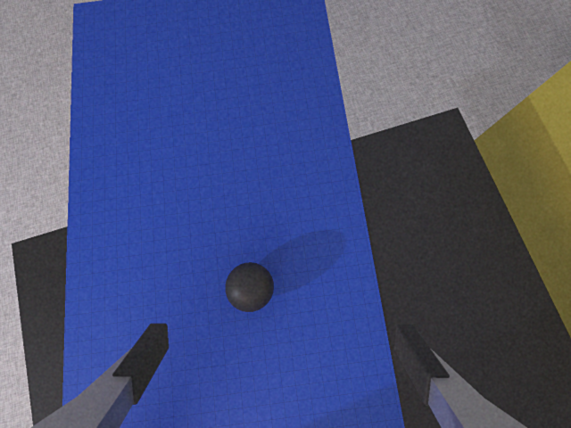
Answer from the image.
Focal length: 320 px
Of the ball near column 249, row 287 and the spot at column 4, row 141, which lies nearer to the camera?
The ball near column 249, row 287.

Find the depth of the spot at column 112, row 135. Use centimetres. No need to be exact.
46 cm.

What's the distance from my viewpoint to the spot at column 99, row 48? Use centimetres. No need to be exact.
49 cm.

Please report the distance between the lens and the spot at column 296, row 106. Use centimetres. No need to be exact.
46 cm.

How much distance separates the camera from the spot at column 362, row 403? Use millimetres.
373 mm.

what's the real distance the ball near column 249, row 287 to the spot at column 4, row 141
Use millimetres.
1465 mm.

